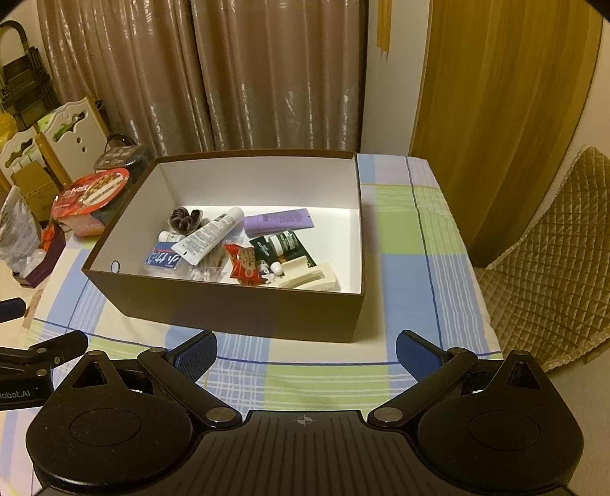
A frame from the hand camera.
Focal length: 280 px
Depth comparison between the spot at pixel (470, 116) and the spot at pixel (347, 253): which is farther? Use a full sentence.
In terms of distance to the camera, between the spot at pixel (470, 116) and the spot at pixel (347, 253) the larger belongs to the spot at pixel (470, 116).
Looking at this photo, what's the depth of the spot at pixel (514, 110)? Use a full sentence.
The picture puts the spot at pixel (514, 110) at a depth of 46.4 centimetres.
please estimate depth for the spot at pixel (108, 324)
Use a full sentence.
The depth at the spot at pixel (108, 324) is 35.9 centimetres.
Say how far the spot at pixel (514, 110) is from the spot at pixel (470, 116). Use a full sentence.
The 3D distance between the spot at pixel (514, 110) and the spot at pixel (470, 116) comes to 13.1 centimetres.
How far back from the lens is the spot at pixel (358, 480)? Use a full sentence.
The estimated depth of the spot at pixel (358, 480) from the camera is 3.8 centimetres.
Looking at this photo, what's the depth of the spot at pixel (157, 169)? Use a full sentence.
The spot at pixel (157, 169) has a depth from the camera of 42.9 centimetres.
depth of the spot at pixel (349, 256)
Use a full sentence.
The spot at pixel (349, 256) appears at a camera distance of 42.0 centimetres.
